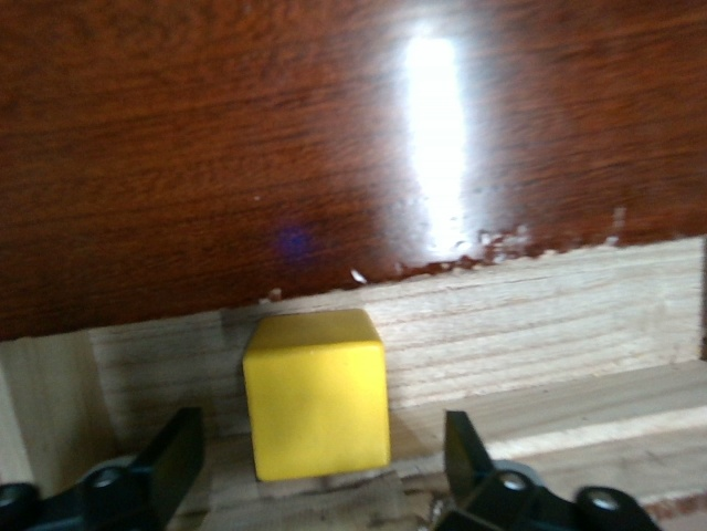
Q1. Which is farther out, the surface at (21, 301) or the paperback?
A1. Not found.

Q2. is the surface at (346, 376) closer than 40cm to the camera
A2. Yes.

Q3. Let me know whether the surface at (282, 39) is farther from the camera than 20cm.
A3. No.

